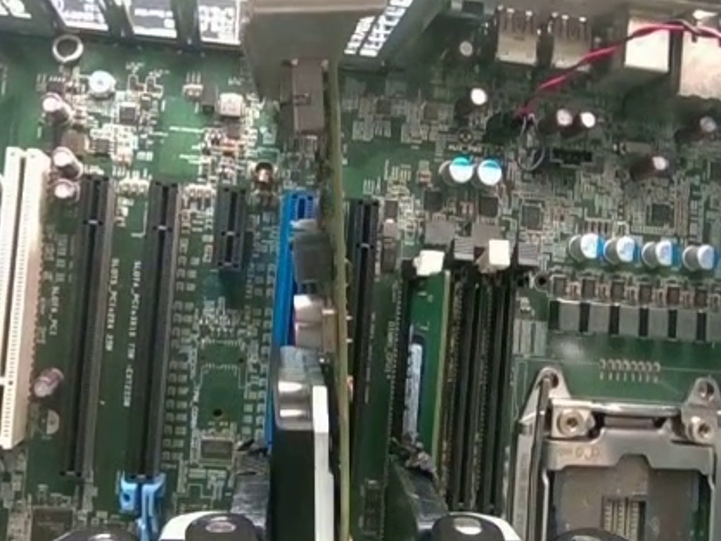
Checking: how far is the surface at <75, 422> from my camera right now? around 7.8 in
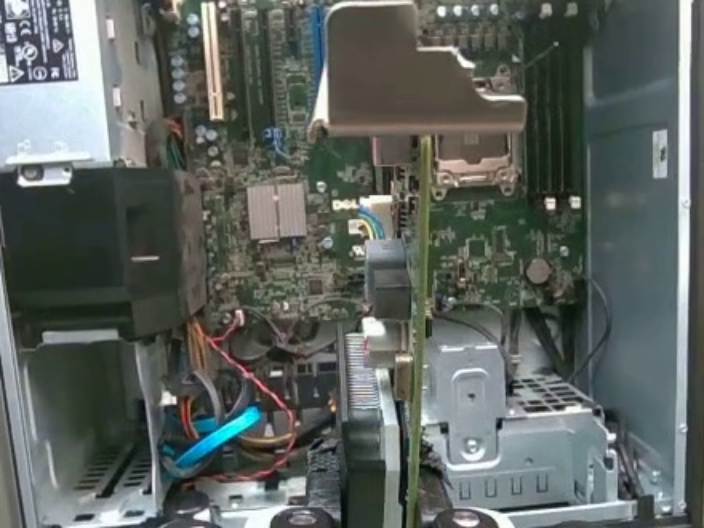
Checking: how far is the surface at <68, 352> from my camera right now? around 17.0 in
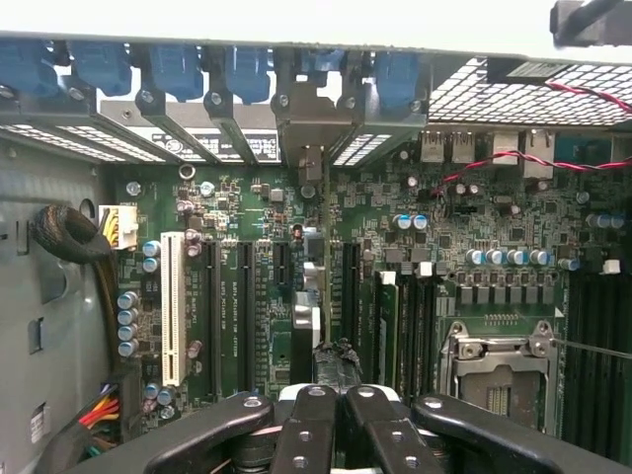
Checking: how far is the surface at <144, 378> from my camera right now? around 8.9 in
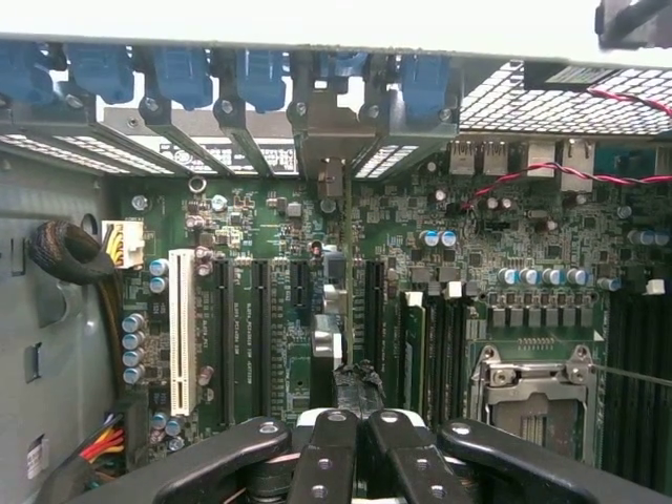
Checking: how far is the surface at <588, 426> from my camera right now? around 9.5 in
